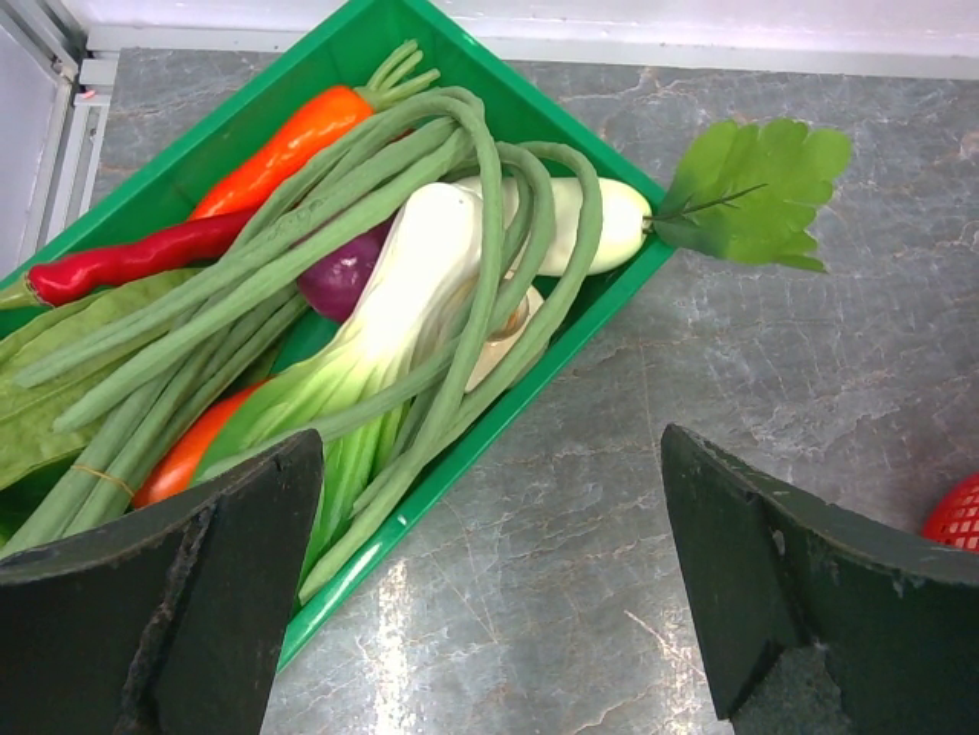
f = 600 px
Operator: Which object is farther from the gripper's fingertips in 3D space, the vegetable tray at (352, 42) or the green leaf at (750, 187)?
Robot: the vegetable tray
Operator: To get to the red chili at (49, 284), must the red basket at (953, 524) move right or left in the picture?
Robot: left
Operator: If someone slid the red chili over to the vegetable tray at (352, 42), would it travel up or down in the frame?
Robot: up
